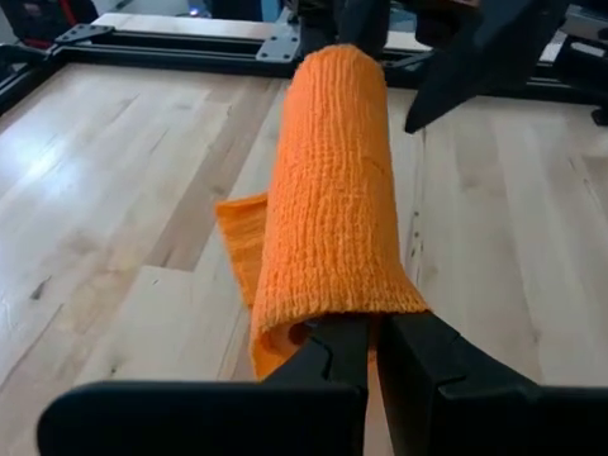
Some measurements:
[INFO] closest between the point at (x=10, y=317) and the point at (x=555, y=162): The point at (x=10, y=317)
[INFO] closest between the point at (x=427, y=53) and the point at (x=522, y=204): The point at (x=522, y=204)
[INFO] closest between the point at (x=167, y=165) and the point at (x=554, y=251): The point at (x=554, y=251)
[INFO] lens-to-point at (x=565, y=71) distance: 7 inches
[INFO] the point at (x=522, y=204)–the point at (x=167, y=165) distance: 14 inches
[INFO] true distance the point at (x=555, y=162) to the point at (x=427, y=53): 8 inches
